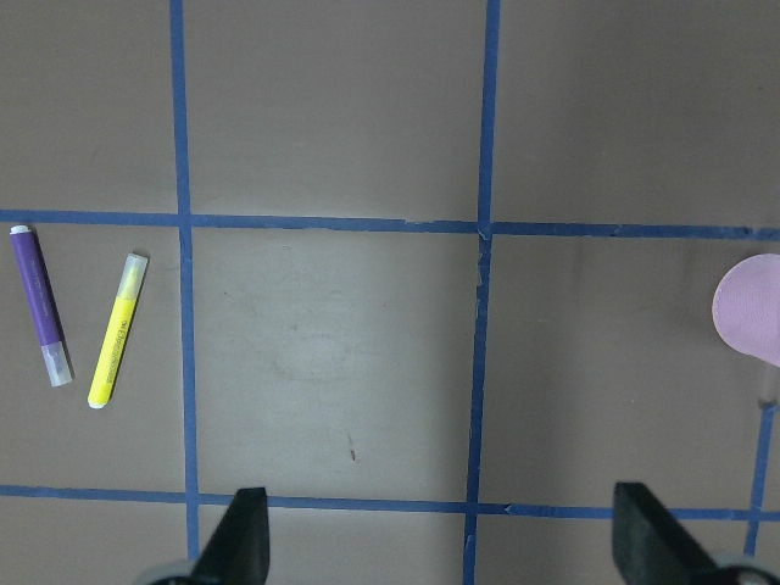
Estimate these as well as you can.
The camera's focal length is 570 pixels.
| alignment offset from the gripper's centerline to the pen at 120,319 | Left: 9.3 inches / up: 0.1 inches. |
| fingertips to the pen at 120,319 along approach axis | 11.8 inches. |
